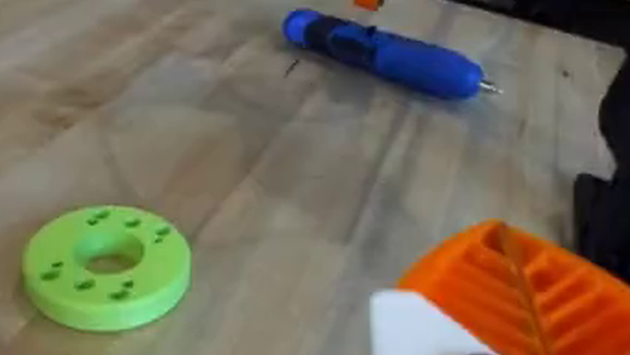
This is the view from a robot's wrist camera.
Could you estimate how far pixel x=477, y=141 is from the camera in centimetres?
61.0 cm.

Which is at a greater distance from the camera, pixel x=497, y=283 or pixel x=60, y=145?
Pixel x=60, y=145.

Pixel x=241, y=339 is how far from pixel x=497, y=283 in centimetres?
24.9 cm.

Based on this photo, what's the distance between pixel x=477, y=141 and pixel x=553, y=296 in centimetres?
48.4 cm.

